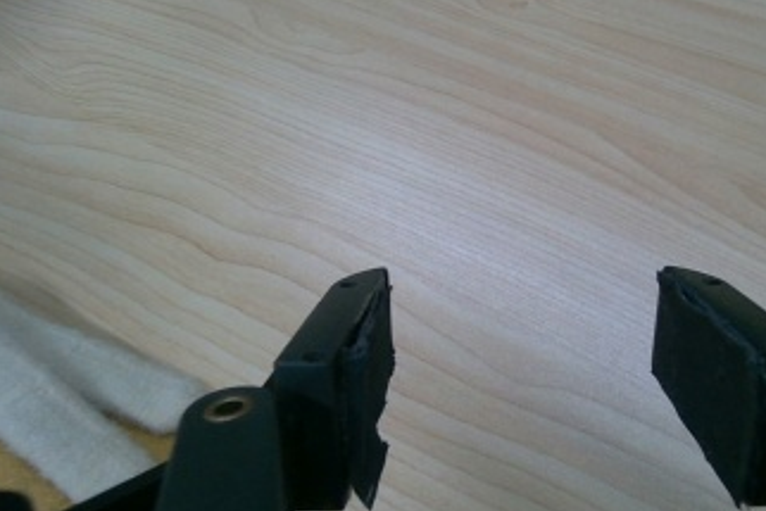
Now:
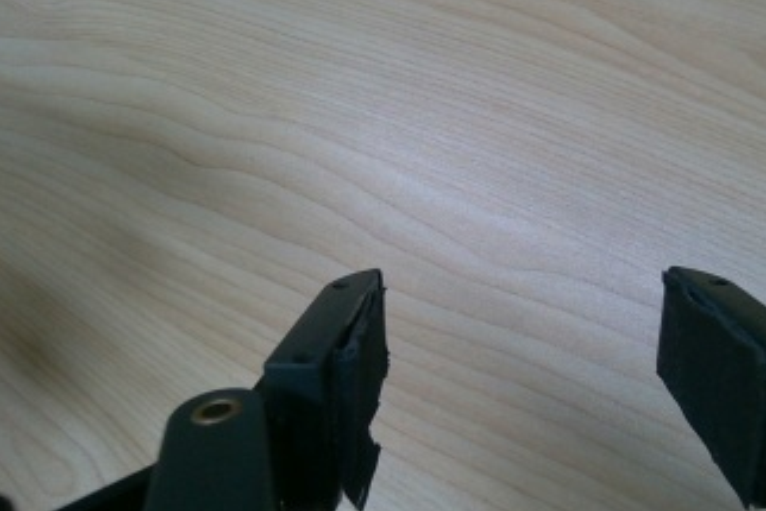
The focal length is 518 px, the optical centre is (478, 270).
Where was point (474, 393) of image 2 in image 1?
[489, 509]
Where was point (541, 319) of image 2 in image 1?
[553, 437]
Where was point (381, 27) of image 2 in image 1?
[402, 134]
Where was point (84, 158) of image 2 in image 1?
[103, 244]
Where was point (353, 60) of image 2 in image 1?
[374, 165]
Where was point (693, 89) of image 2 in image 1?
[691, 217]
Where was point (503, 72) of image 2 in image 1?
[517, 188]
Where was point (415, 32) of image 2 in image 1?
[434, 141]
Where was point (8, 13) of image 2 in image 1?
[33, 90]
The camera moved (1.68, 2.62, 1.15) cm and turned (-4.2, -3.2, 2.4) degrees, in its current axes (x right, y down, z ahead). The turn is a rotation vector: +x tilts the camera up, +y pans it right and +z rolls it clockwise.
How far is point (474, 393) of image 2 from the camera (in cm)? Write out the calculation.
Match in image 1: (489, 509)
Lens distortion: small
Without the rotation = (489, 509) rotated by (4.2, 3.2, -2.4) degrees = (526, 464)
Shift in y = 464 − 393 = 71 px
Pixels from centre = 464 − 270 = 194 px
Depth = (focal length × move down − pixels from centre × move ahead) ÷ shift = (518 × 2.62 − 194 × 1.15) ÷ 71 = (1357.16 − 223.1) ÷ 71 = 1134.06 ÷ 71 = 16.0 cm
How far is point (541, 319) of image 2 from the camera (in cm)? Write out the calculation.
Match in image 1: (553, 437)
Lens distortion: small
Without the rotation = (553, 437) rotated by (4.2, 3.2, -2.4) degrees = (587, 394)
Shift in y = 394 − 319 = 75 px
Pixels from centre = 394 − 270 = 124 px
Depth = (focal length × move down − pixels from centre × move ahead) ÷ shift = (518 × 2.62 − 124 × 1.15) ÷ 75 = (1357.16 − 142.6) ÷ 75 = 1214.56 ÷ 75 = 16.2 cm
